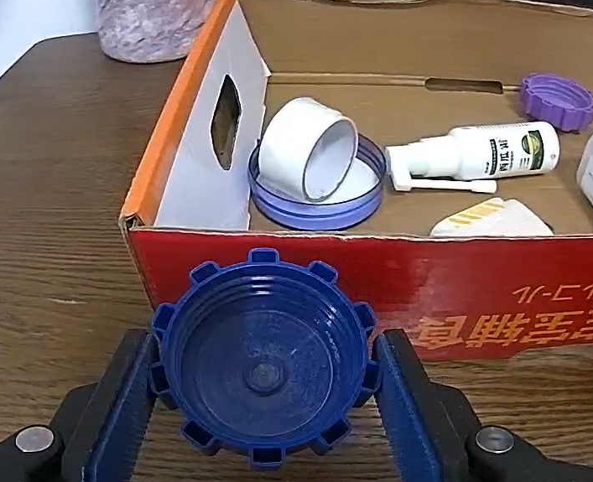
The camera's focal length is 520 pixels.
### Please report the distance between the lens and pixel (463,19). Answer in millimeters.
304mm, roughly.

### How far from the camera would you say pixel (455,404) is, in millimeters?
It's about 92mm away.

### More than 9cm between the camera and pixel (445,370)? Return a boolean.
true

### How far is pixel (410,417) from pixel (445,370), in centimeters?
Estimated: 10.2cm.

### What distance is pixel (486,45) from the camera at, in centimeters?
Looks like 31.6cm.

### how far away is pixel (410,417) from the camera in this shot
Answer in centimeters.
The depth is 8.8cm.

